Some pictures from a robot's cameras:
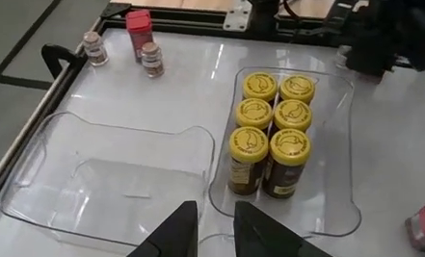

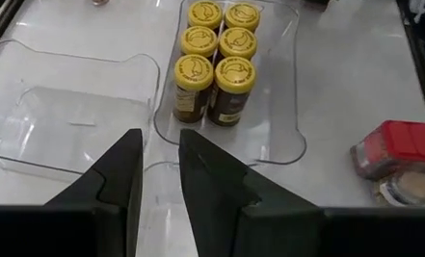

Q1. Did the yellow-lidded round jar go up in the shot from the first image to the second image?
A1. yes

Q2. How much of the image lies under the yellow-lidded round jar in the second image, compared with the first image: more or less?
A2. more

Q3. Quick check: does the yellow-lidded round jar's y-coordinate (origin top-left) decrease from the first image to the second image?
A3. yes

